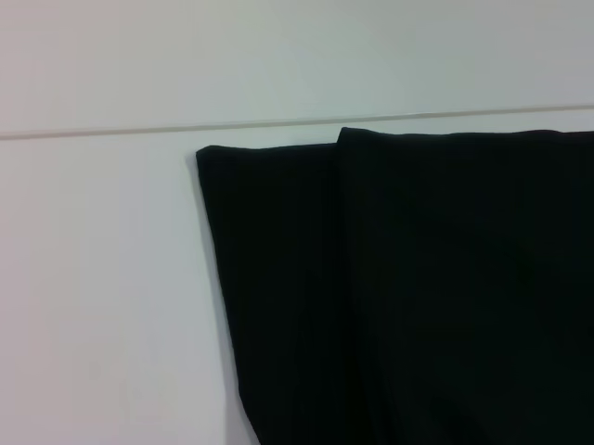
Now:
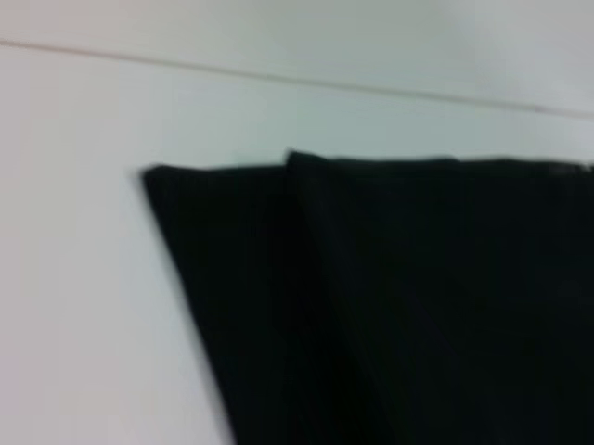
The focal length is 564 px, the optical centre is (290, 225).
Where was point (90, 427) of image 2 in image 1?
out of view
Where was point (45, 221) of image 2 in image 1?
[205, 309]
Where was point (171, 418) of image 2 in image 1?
out of view
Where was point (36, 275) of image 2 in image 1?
[201, 370]
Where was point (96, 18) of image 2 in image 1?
[232, 80]
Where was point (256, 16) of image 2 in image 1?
[389, 42]
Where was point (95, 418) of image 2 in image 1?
out of view
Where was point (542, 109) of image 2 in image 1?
out of view
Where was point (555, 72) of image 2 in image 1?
out of view
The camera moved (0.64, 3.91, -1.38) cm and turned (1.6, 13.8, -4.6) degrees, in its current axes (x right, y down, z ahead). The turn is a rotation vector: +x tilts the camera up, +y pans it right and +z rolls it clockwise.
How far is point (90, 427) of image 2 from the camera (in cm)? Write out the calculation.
In image 1: out of view, so can't triangulate
Depth ≈ 19.6 cm
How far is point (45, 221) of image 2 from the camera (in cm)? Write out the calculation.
In image 1: (205, 309)
Lens distortion: small
With the camera's turn undone = (205, 309) rotated by (-1.6, -13.8, 4.6) degrees = (49, 318)
Disparity in y = 318 − 221 = 97 px
Pixels from centre = 318 − 225 = 93 px
Depth = (focal length × move down − pixels from centre × move ahead) ÷ disparity = (564 × 3.91 − 93 × (-1.38)) ÷ 97 = (2205.24 − (-128.34)) ÷ 97 = 2333.58 ÷ 97 = 24.1 cm
